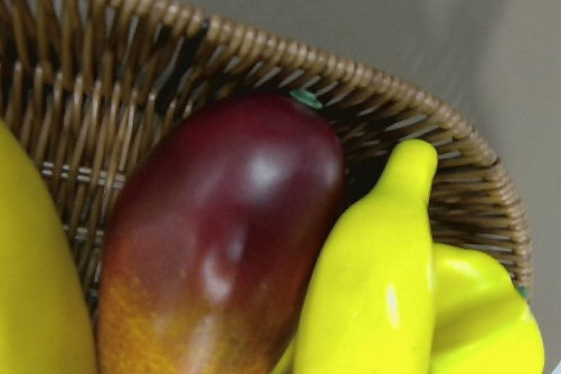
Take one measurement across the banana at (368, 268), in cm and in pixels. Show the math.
Actual size ≈ 3.1 cm
Endpoints: (316, 264), (432, 273)
Size in pixels = sqrt((432 - 316)^2 + (273 - 264)^2) = 116 px
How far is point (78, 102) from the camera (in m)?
0.175
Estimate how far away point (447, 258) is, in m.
0.164
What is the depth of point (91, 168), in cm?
18.3
